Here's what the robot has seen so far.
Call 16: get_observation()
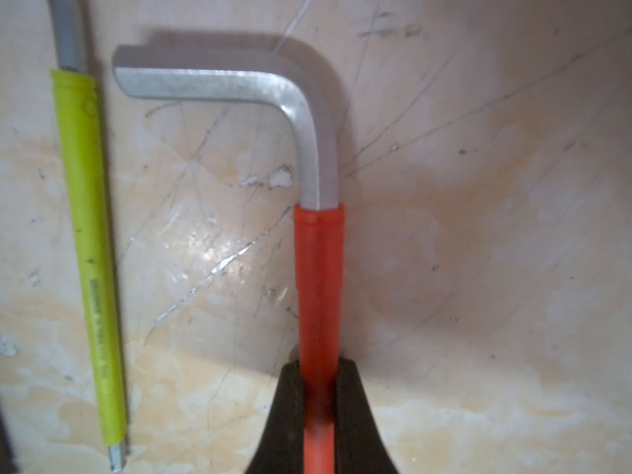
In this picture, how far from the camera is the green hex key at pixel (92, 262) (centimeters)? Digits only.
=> 7.8
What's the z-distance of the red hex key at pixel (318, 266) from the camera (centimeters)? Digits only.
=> 7.2
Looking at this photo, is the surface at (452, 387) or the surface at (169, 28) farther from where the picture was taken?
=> surface at (452, 387)
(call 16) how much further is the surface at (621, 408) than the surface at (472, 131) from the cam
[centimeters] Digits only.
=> 3.3
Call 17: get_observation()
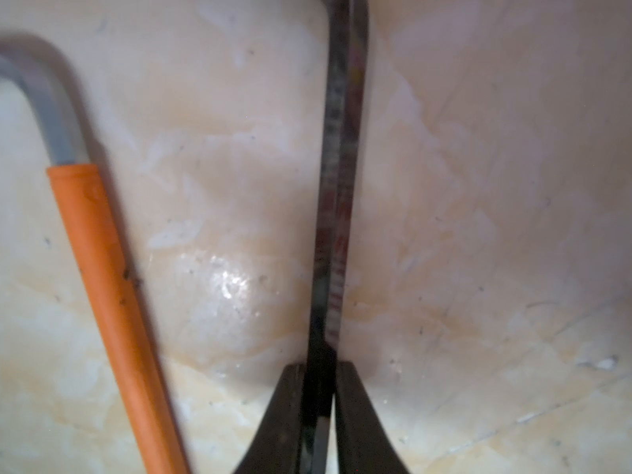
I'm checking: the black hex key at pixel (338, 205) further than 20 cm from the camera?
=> no
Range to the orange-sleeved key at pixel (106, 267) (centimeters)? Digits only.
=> 7.8
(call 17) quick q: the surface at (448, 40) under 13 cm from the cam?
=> yes
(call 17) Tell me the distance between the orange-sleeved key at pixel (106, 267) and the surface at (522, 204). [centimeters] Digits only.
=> 12.5
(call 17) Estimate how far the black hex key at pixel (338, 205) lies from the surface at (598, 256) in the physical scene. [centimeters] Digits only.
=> 8.3
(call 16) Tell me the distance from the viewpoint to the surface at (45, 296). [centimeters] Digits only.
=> 8.8
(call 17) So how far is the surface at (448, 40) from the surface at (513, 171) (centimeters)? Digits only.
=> 3.9
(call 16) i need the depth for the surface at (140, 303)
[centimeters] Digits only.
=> 8.9
